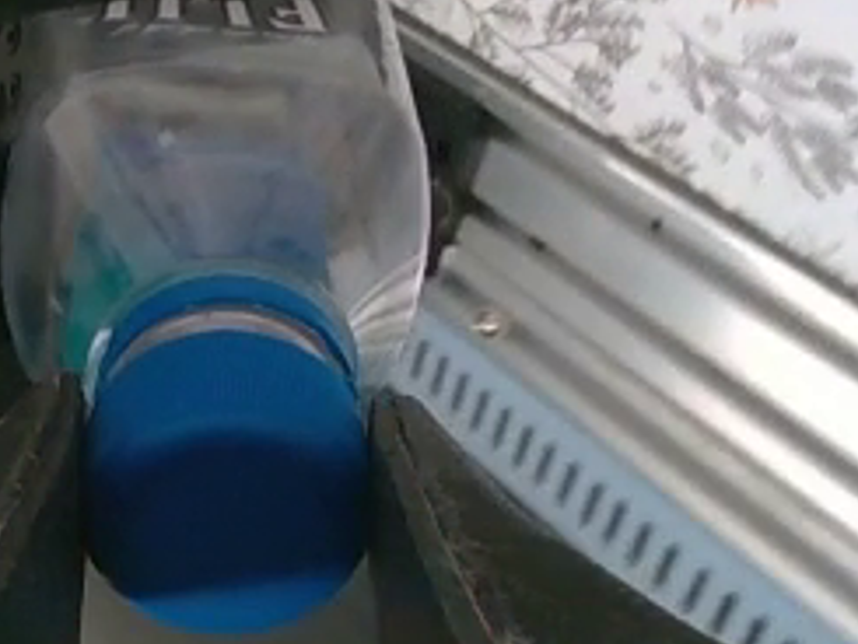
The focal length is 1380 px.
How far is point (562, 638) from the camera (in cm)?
8.0
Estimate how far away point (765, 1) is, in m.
0.385
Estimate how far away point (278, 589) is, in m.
0.139
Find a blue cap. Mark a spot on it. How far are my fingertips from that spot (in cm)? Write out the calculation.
Where the fingertips would meet: pixel (232, 413), depth ≈ 14.9 cm
Blue cap: pixel (222, 425), depth ≈ 13.4 cm
Ahead = object depth - fingertip depth = 13.4 - 14.9 = -1.5 cm
Right of the fingertips ≈ -0.1 cm
Down from the fingertips ≈ -0.1 cm
Distance = sqrt(ahead^2 + right^2 + down^2) = sqrt((-1.5)^2 + (-0.1)^2 + (-0.1)^2) = 1.5 cm
